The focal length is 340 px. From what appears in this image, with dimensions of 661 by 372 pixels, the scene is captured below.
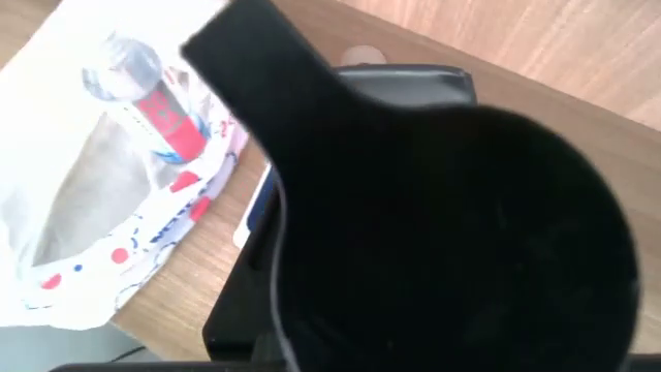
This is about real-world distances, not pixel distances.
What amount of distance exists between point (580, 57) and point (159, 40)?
0.454 m

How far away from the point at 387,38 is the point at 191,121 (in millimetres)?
291

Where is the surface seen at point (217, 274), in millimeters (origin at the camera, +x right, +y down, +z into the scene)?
(-113, 90, 336)

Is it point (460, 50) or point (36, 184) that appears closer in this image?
point (36, 184)

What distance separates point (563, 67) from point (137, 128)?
0.433 meters

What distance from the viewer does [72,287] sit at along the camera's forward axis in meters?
0.251

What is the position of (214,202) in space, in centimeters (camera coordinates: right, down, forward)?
(-12.5, 1.9, 36.2)

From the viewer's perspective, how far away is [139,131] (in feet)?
0.847

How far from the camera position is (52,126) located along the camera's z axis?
32.1 centimetres

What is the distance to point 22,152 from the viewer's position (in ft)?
0.991

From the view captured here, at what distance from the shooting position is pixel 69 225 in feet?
1.134

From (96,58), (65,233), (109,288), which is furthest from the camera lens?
(65,233)

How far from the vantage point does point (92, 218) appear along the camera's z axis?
1.159 feet

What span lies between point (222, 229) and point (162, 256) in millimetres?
65

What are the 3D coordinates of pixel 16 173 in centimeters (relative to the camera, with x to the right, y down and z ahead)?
(-28.5, -1.0, 30.2)

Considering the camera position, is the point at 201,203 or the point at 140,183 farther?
the point at 140,183

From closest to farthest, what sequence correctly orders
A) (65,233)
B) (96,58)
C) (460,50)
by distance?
(96,58)
(65,233)
(460,50)

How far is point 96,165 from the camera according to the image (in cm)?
36.9

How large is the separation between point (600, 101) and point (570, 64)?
62 millimetres

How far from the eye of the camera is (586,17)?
1.063ft

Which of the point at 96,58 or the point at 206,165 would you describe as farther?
the point at 206,165

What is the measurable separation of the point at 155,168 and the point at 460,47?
389 millimetres

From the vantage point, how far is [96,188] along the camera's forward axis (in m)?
0.363
